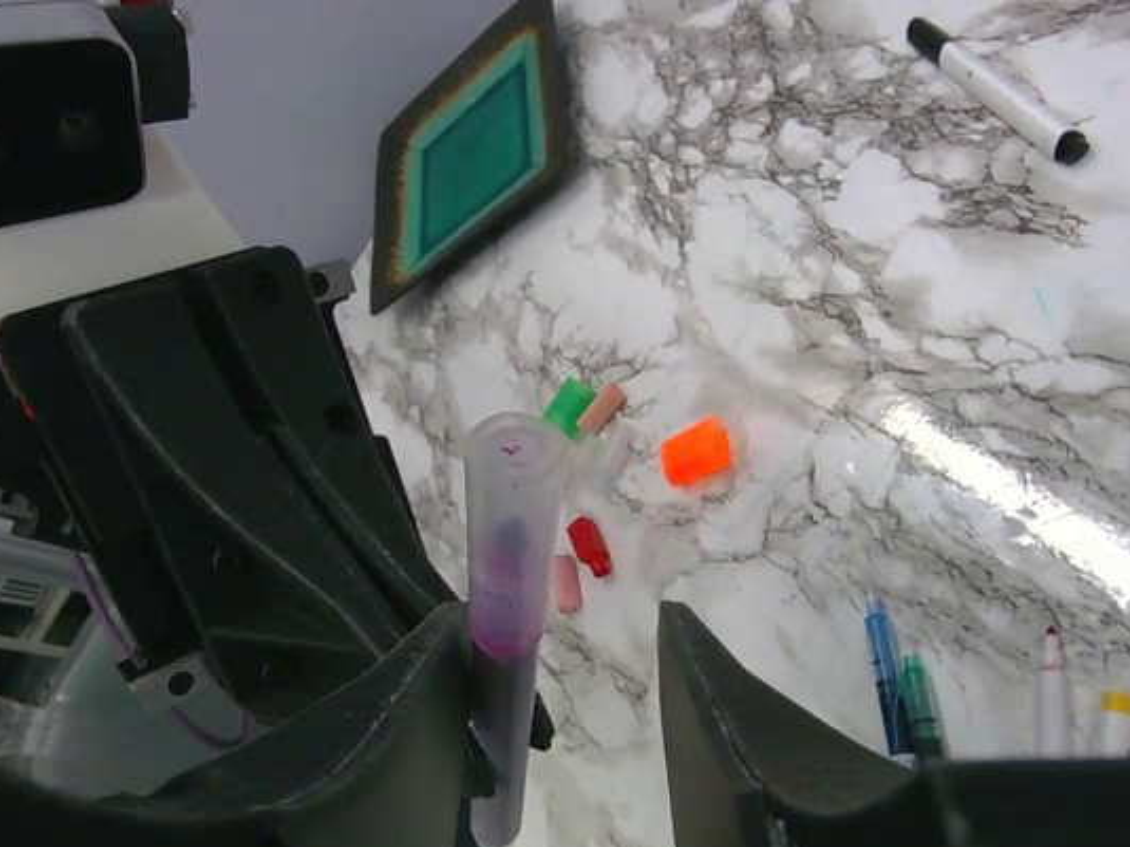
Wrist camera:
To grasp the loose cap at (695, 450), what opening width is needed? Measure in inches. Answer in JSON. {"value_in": 1.4}
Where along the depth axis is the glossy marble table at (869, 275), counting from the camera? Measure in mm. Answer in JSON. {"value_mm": 377}
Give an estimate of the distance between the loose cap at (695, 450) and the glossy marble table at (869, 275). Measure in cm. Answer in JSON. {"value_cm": 11.2}
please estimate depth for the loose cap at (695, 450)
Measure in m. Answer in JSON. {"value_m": 0.395}
